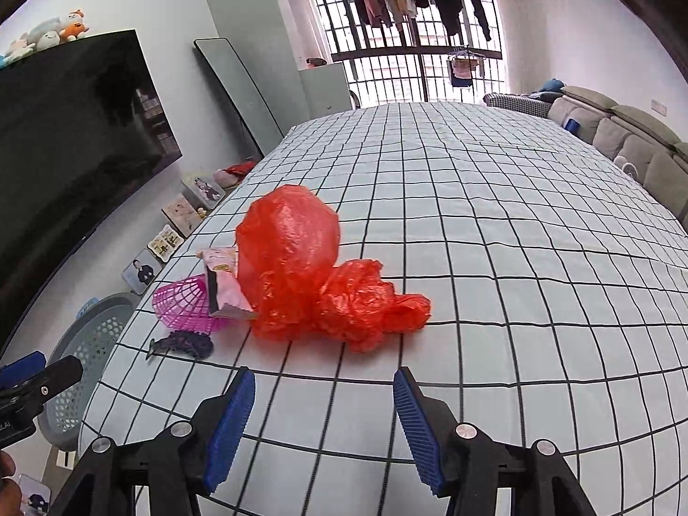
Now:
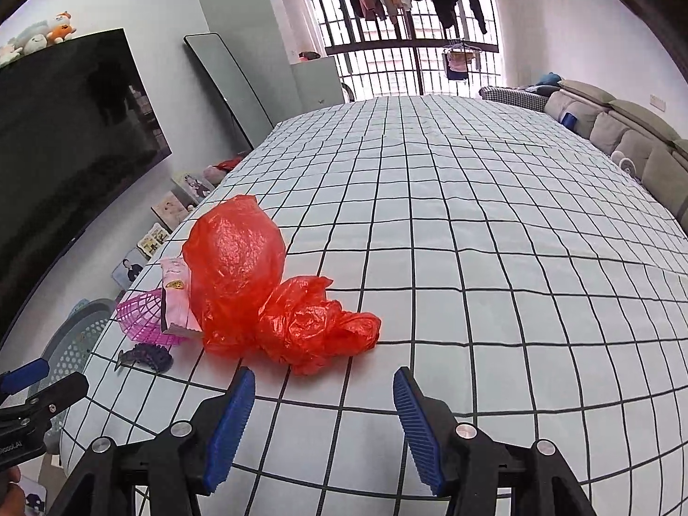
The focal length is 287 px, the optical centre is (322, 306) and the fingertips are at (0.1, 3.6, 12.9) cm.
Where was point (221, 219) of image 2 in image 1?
[285, 200]
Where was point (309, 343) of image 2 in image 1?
[371, 319]
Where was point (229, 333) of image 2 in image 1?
[291, 310]
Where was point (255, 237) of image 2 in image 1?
[318, 219]
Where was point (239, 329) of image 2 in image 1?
[299, 308]
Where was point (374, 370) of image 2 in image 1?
[424, 347]
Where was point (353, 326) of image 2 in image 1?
[411, 304]
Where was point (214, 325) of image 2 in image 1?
[273, 304]
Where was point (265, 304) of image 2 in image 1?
[327, 283]
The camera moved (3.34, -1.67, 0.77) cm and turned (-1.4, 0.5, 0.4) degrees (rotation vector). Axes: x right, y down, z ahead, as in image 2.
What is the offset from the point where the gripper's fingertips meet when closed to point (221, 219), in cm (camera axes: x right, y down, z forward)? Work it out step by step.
Same point in image 1: (285, 200)
Lens distortion: too large to triangulate
Depth ~ 14.9 cm
Right of the camera ~ -5.7 cm
Down from the camera ~ -4.9 cm
From the fingertips = (right, down, depth) - fingertips = (-5.7, -4.9, 14.9) - (0.1, 3.6, 12.9) = (-5.8, -8.5, 2.0) cm
Would closing now pinch that exact spot? no
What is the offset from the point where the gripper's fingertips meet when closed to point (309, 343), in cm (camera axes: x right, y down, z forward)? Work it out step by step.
Same point in image 1: (371, 319)
Lens distortion: small
Corrected for the turn = (371, 319) rotated by (1.4, -0.5, -0.4) degrees = (368, 312)
Shift in x = 368 - 309 = 59 px
Pixels from centre = 368 - 322 = 46 px
Depth = (focal length * move right - pixels from centre * move ahead) / shift = (287 * 3.34 - 46 * 0.77) / 59 = (958.58 - 35.42) / 59 = 923.16 / 59 = 15.6 cm
Right of the camera = (x - centre x) * depth / focal length = (309 - 322) * 15.6 / 287 = -0.7 cm
Down from the camera = (y - centre y) * depth / focal length = (343 - 306) * 15.6 / 287 = 2.0 cm
From the fingertips = (right, down, depth) - fingertips = (-0.7, 2.0, 15.6) - (0.1, 3.6, 12.9) = (-0.8, -1.6, 2.7) cm
Would closing now pinch that exact spot? no
